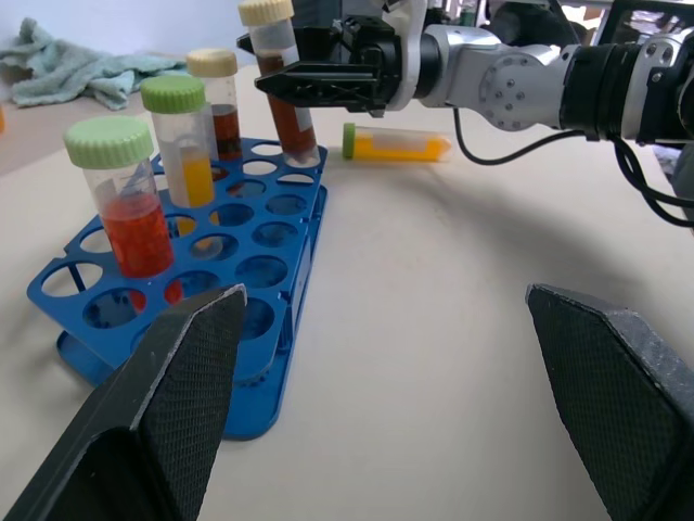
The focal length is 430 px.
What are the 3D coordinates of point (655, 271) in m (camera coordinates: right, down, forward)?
(0.231, 0.007, 0.315)

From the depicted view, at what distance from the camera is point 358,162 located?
1.449ft

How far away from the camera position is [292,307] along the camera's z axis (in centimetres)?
22.8

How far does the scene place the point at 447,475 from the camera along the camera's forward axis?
0.186m

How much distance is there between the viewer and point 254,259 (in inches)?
9.43

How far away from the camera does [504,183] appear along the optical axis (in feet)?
1.374

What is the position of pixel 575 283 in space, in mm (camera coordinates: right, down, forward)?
(162, 15, 299)

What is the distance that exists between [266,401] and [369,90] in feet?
0.711

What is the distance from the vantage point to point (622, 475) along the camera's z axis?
6.7cm

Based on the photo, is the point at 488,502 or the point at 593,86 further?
the point at 593,86

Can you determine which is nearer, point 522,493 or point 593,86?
point 522,493

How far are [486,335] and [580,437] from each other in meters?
0.181

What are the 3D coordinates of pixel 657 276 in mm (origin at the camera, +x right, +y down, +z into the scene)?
(230, 11, 312)

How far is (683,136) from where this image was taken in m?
0.275

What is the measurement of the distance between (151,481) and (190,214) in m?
0.230

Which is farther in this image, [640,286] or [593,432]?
[640,286]

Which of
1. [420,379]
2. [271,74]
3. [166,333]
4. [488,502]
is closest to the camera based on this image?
[166,333]

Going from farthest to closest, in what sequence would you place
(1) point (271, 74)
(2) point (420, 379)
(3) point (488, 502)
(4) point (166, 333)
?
(1) point (271, 74) > (2) point (420, 379) > (3) point (488, 502) > (4) point (166, 333)

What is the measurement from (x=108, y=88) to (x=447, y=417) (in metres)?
0.580

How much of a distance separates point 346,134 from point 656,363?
0.401 metres

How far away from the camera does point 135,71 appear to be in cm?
59.6

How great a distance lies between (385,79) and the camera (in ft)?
1.020

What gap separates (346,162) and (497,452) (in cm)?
31.8
